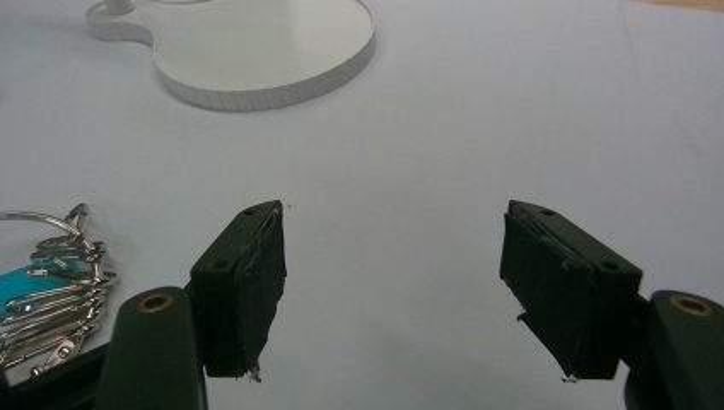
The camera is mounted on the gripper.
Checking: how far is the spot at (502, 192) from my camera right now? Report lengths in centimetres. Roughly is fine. 19 cm.
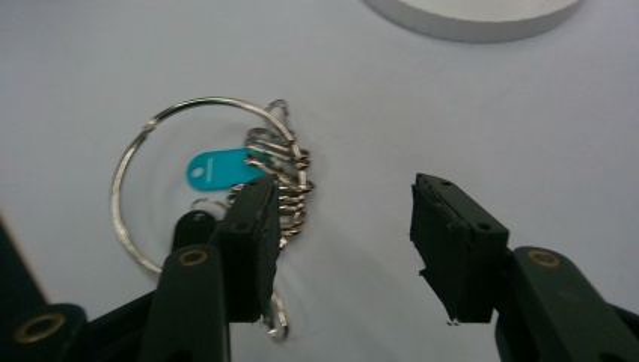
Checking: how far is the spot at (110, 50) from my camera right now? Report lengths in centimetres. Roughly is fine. 21 cm.
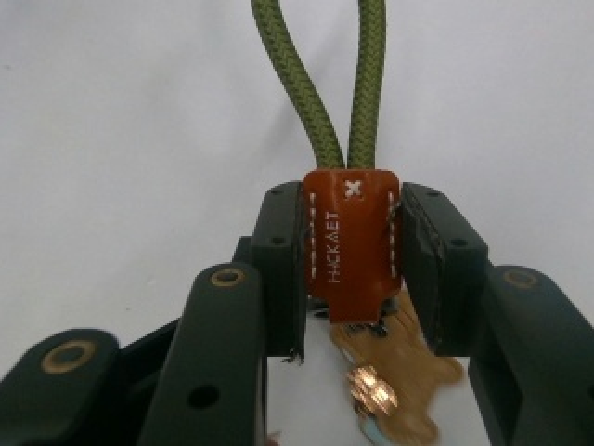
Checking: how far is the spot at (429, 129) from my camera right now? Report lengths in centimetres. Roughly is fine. 15 cm.
